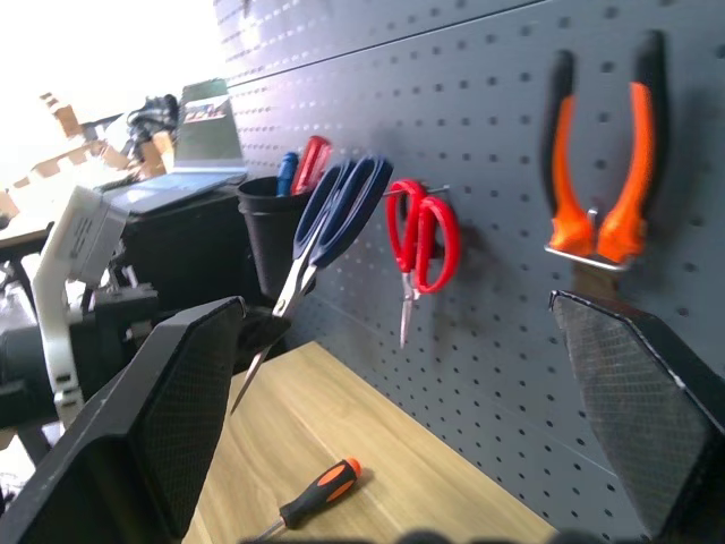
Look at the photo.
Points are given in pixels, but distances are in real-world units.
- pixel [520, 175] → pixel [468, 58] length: 0.086 meters.
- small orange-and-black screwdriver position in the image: [318, 492]
